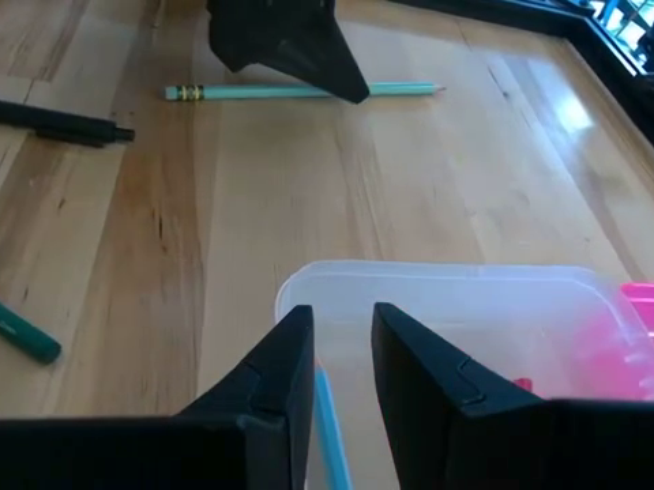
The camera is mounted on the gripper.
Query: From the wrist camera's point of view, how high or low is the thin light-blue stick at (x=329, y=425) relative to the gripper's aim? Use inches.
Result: 2.1 in down
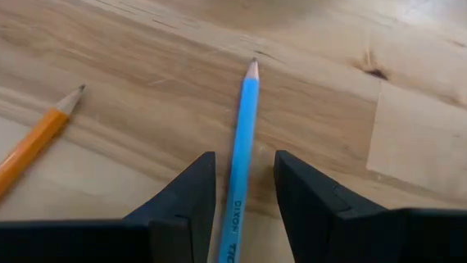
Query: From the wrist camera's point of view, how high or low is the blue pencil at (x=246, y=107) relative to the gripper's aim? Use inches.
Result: 0.7 in up
